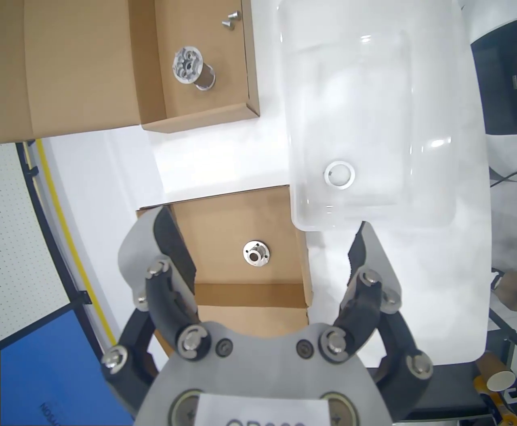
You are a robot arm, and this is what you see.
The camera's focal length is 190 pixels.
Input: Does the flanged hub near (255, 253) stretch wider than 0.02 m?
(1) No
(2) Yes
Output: 2
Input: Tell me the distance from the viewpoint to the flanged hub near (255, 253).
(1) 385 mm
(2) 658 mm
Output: 1
